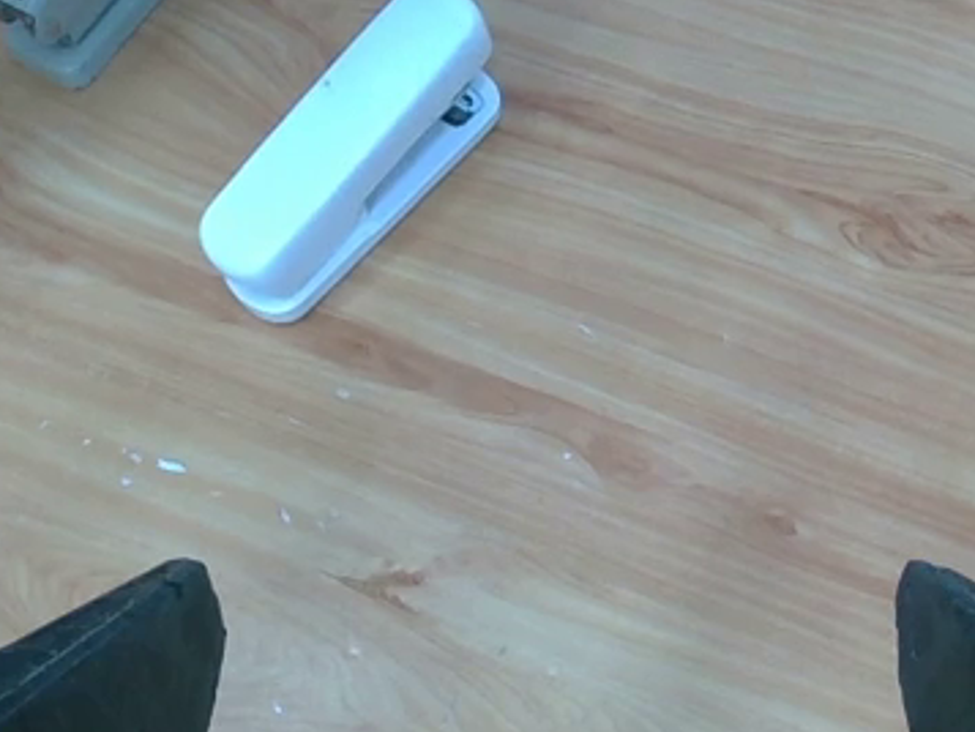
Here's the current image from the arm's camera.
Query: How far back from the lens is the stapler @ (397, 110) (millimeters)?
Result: 325 mm
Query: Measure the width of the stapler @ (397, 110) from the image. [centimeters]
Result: 5 cm
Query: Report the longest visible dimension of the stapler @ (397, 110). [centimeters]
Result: 10 cm
